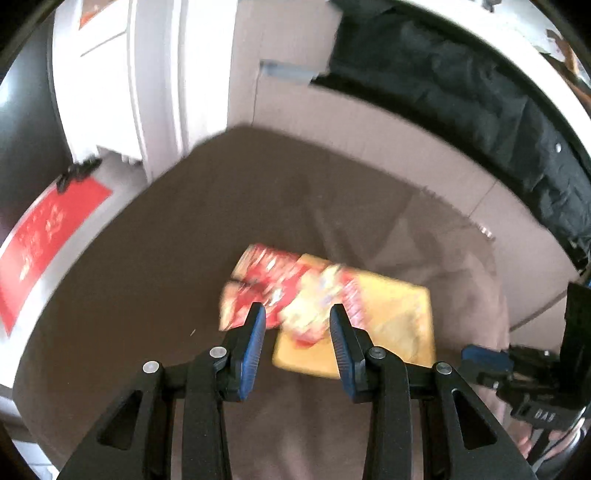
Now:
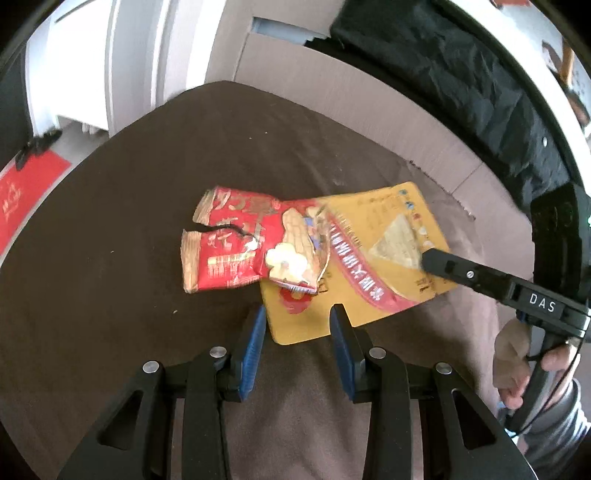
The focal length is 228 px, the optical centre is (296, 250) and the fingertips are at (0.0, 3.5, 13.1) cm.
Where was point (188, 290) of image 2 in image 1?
[221, 330]
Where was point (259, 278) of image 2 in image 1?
[275, 325]
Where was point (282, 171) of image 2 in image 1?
[292, 221]
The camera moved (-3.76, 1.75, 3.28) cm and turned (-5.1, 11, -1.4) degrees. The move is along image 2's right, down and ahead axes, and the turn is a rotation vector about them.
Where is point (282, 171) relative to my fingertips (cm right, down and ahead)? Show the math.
In image 1: (292, 221)
Lens distortion: small
With the camera's turn undone = (292, 221) rotated by (5.1, -11, 1.4) degrees = (248, 199)
Parallax in x = 248 − 282 = -34 px
Pixels from centre = 248 − 296 = -48 px
Depth = (focal length × move right − pixels from centre × move ahead) / parallax = (228 × (-3.76) − (-48) × 3.28) / (-34) = (-857.28 − (-157.44)) / (-34) = -699.84 / (-34) = 20.6 cm
Right of the camera ≈ -1.3 cm
Down from the camera ≈ -7.4 cm
Offset = (right, down, depth) − fingertips = (-1.3, -7.4, 20.6) − (0.0, 3.5, 13.1) = (-1.3, -10.9, 7.5) cm
If I closed now, would that point be between the fingertips? no
